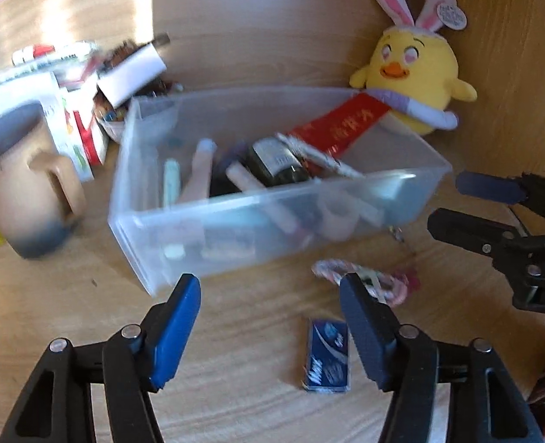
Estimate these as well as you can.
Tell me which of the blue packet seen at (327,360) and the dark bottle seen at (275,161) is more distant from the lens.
dark bottle
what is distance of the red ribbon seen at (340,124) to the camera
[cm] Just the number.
26.6
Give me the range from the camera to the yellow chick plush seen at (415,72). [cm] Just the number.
28.3
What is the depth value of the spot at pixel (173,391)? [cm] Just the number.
13.0
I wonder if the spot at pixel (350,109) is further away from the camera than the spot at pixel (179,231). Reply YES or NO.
YES.
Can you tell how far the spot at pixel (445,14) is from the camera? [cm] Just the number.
25.3
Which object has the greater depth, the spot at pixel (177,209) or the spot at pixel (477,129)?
spot at pixel (477,129)
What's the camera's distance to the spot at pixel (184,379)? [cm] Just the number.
13.7
